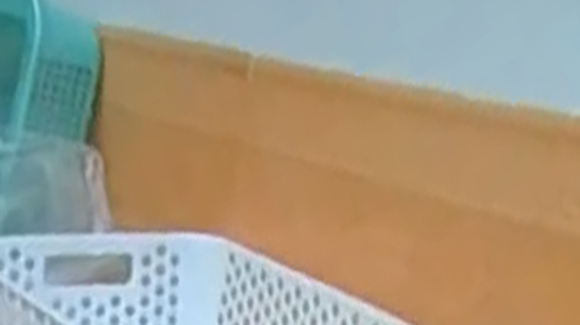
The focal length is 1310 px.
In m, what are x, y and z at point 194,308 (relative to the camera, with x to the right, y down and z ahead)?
(-0.070, 0.107, 0.955)

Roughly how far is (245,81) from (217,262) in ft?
0.492

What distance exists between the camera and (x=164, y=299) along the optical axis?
0.949 metres

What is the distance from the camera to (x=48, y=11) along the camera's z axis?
1178 mm

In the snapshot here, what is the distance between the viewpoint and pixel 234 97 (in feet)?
3.351

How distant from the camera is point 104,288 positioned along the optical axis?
0.925m

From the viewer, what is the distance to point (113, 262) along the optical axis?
3.039 ft

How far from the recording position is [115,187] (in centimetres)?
116.6

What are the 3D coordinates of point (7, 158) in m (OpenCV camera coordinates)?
(-0.215, -0.003, 0.994)

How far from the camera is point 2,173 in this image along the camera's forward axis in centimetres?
101.0

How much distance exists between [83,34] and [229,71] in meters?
0.360

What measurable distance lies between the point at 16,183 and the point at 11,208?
0.80 inches

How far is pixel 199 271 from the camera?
0.942m

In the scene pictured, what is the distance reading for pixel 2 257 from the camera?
2.902ft

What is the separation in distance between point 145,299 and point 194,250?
0.170 feet

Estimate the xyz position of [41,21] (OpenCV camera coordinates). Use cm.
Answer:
(-22.4, -12.7, 118.3)
